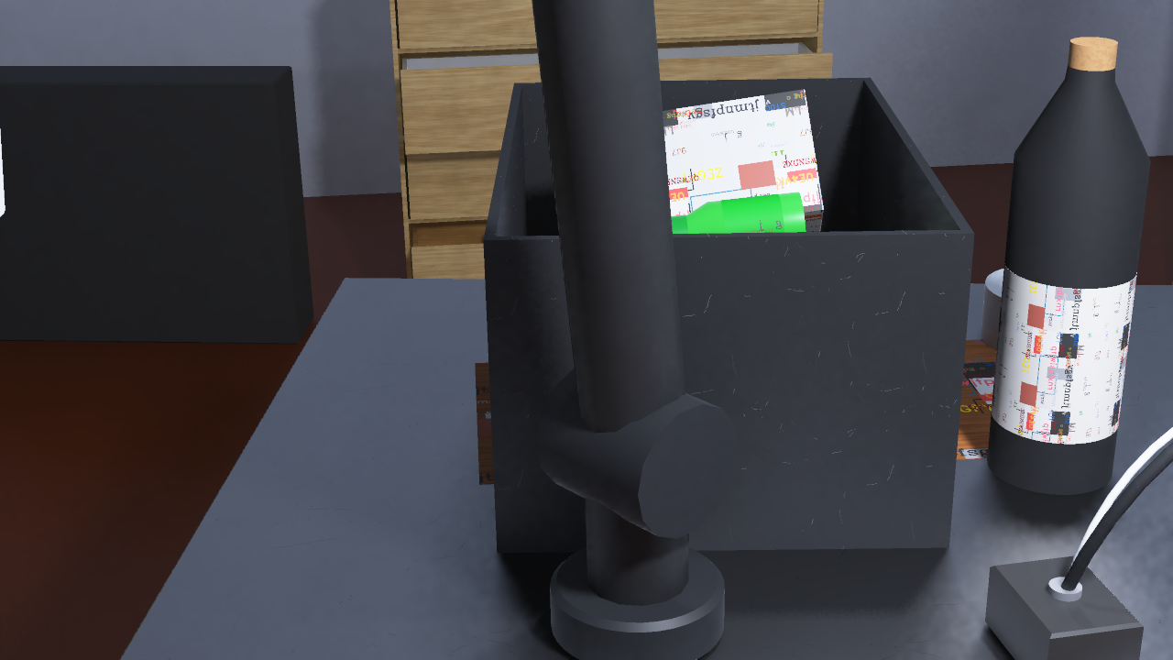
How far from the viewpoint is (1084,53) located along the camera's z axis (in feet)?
3.397

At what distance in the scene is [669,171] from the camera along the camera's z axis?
1.198 metres

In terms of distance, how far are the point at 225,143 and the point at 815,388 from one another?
2381mm

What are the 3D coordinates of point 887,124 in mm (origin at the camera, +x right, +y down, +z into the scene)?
(231, -158, 1229)

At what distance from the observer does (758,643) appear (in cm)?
96.0

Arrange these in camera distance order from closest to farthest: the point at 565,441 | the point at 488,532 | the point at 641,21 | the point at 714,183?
the point at 641,21, the point at 565,441, the point at 488,532, the point at 714,183

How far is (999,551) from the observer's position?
1054 mm

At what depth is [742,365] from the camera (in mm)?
1010

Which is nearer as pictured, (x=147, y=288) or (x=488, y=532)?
(x=488, y=532)

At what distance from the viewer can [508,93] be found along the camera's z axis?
2844 mm

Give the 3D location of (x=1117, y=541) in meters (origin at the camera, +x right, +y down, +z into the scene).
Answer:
(0.353, 0.141, 1.064)

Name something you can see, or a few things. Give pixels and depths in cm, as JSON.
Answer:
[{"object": "bottle", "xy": [1068, 283], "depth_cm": 106.4}]

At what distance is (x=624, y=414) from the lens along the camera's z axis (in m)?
0.887

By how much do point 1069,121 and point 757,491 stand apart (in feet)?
1.037

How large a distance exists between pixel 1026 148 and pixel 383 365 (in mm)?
567

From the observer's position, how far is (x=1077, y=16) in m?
4.340

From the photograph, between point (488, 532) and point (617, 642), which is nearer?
point (617, 642)

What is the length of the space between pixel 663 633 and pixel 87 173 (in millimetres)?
2597
